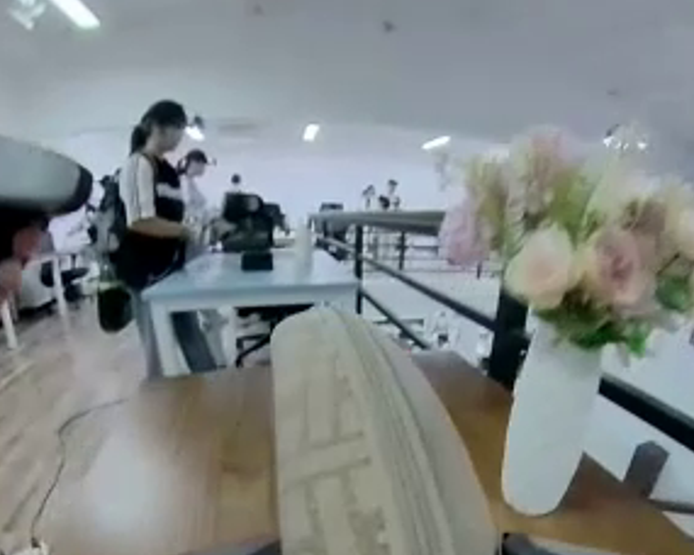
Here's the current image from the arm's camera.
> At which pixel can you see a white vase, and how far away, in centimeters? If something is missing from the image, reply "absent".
x=553, y=417, 25.6 centimetres
